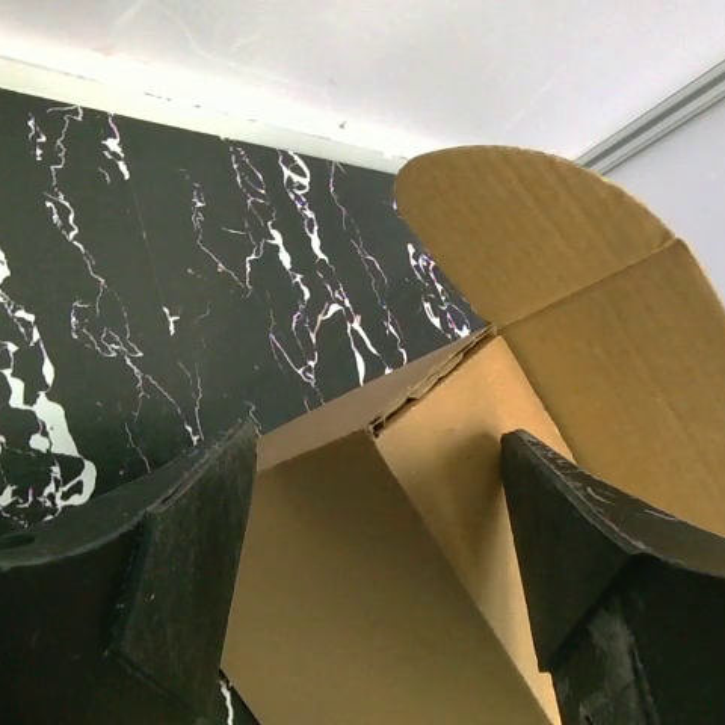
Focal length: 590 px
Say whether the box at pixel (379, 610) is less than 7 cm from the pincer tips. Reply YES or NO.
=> YES
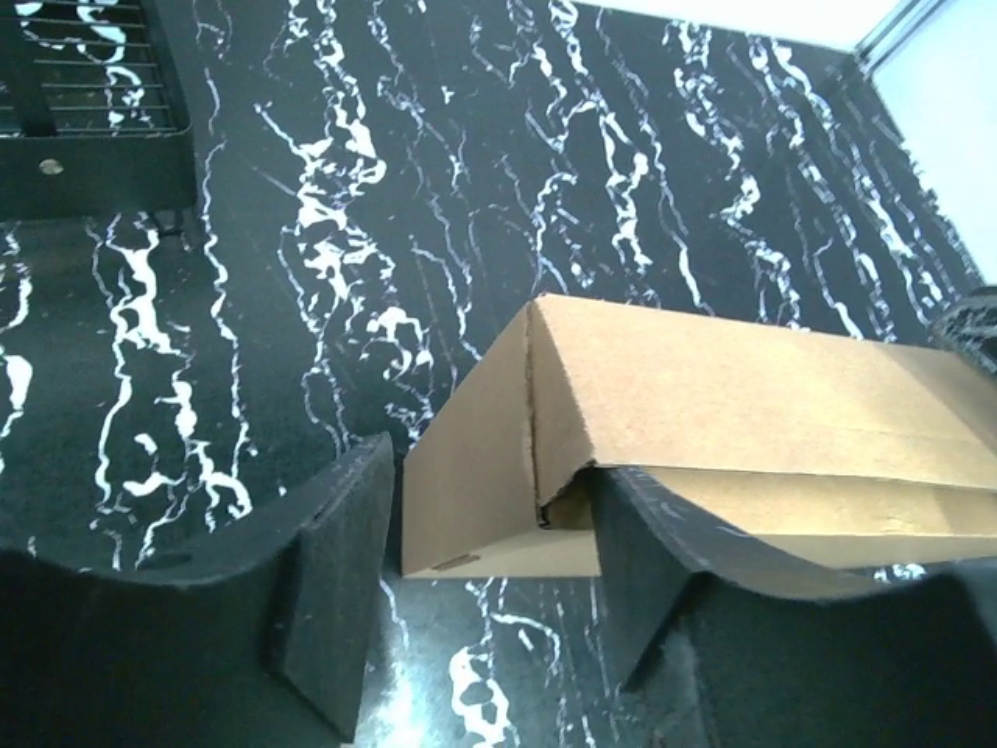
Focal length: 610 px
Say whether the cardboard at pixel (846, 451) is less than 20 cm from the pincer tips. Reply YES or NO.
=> YES
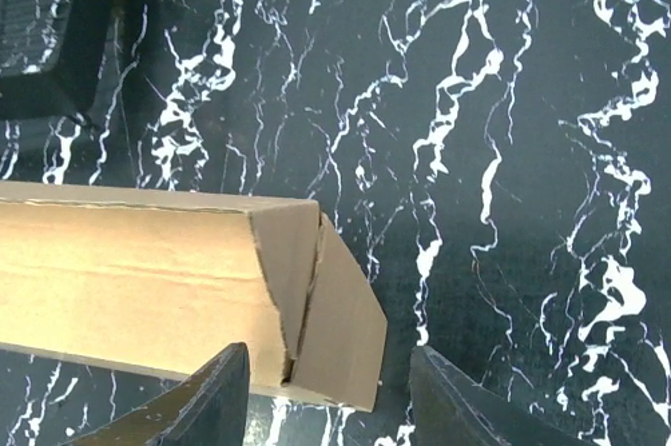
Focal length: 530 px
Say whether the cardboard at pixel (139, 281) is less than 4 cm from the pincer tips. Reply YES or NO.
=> NO
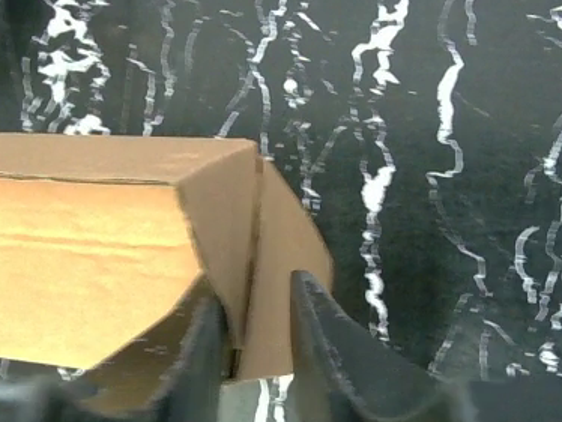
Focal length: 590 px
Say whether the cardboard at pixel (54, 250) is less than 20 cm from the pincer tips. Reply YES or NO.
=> YES
